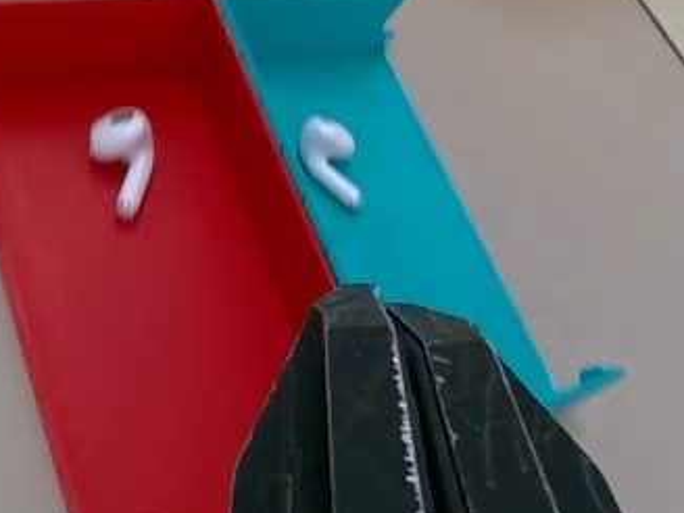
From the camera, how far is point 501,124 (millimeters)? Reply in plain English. Estimated at 307 mm.
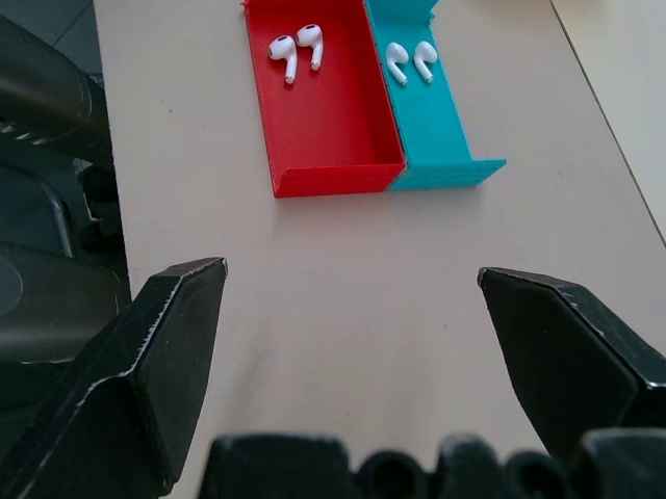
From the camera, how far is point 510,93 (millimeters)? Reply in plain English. Estimated at 330 mm.
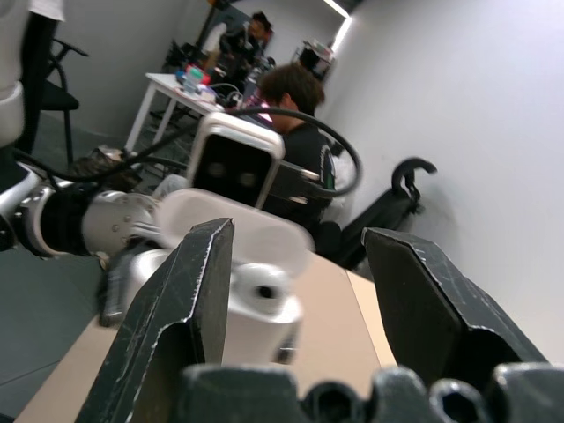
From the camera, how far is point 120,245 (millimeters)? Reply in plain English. Estimated at 276 mm.
